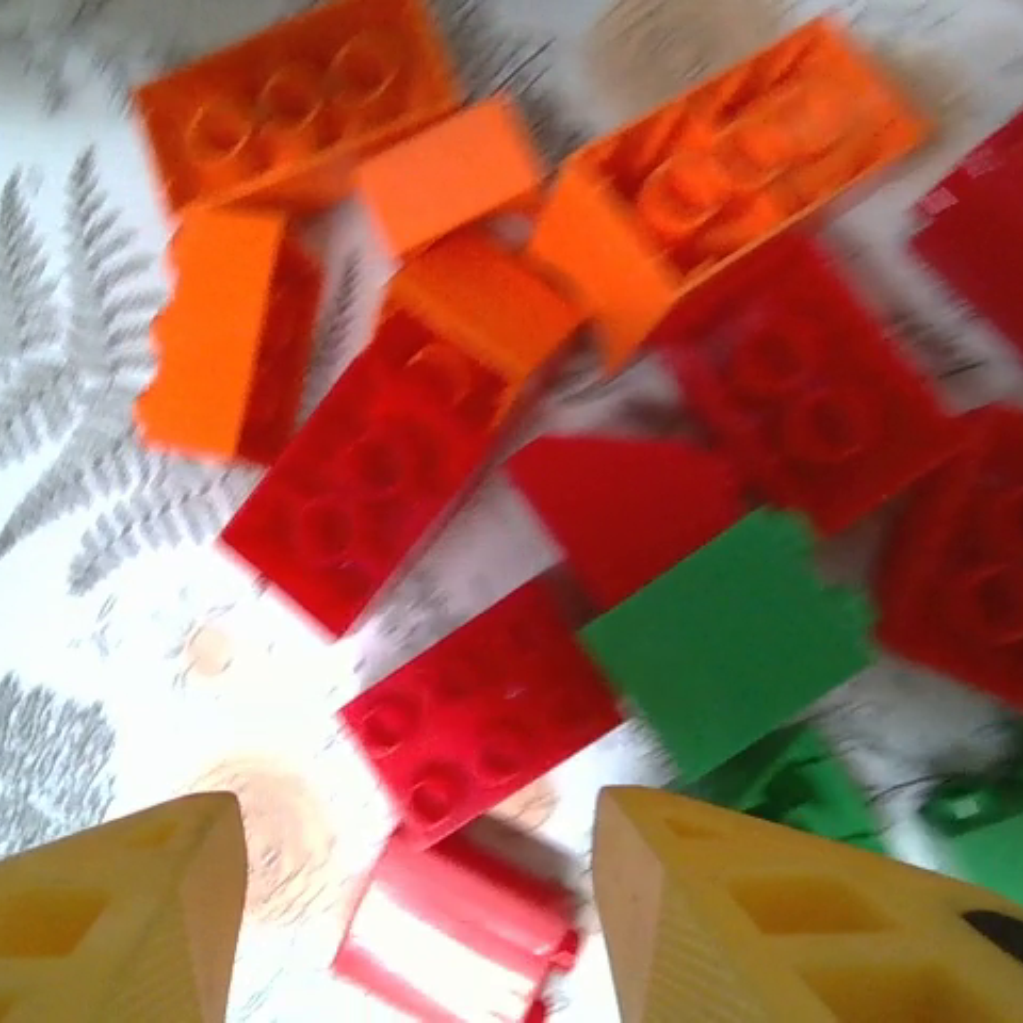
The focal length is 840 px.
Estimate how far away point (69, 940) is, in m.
0.07
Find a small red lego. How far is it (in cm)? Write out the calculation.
Pixel: (459, 936)
Opposite edges: (362, 888), (545, 980)
Apparent size = √((545 - 362)² + (980 - 888)²) = 205 px
True size ≈ 4.1 cm
Depth = focal length · true size / apparent size = 840 · 4.1 / 205 = 16.8 cm
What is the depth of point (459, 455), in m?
0.16
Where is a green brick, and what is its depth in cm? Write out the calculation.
Pixel: (738, 638)
Opposite edges: (638, 707), (819, 583)
Apparent size = √((819 - 638)² + (707 - 583)²) = 219 px
True size ≈ 3.7 cm
Depth = focal length · true size / apparent size = 840 · 3.7 / 219 = 14.2 cm
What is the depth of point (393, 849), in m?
0.17
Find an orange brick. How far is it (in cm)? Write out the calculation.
Pixel: (469, 169)
Opposite edges: (372, 208), (530, 143)
Apparent size = √((530 - 372)² + (208 - 143)²) = 171 px
True size ≈ 3.1 cm
Depth = focal length · true size / apparent size = 840 · 3.1 / 171 = 15.2 cm
